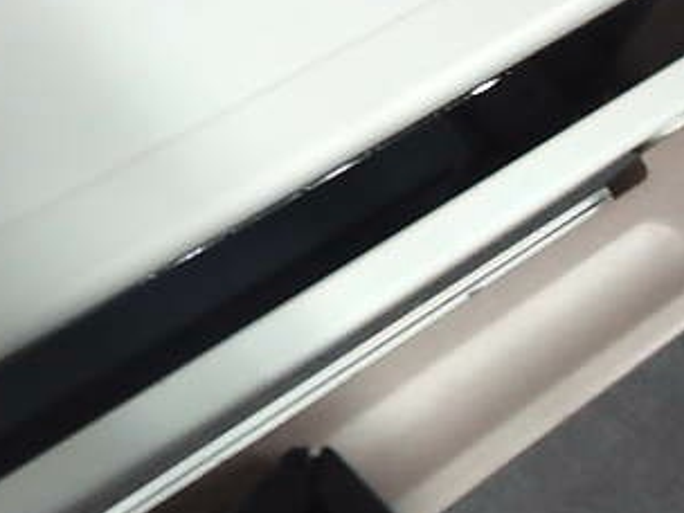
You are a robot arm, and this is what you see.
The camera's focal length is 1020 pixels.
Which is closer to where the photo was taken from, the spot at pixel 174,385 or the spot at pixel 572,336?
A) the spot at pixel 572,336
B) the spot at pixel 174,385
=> B
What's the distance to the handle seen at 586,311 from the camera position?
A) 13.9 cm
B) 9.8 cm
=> A
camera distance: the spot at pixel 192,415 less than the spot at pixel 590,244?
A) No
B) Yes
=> B
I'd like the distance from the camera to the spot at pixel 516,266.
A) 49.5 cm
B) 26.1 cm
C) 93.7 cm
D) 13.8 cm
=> D
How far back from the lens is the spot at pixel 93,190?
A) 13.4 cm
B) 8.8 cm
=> A
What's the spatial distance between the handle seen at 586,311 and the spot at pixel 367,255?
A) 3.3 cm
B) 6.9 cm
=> A
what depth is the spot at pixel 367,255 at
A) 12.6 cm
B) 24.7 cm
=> A
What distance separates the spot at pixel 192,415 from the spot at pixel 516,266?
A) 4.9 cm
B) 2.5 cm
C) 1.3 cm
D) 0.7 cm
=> A
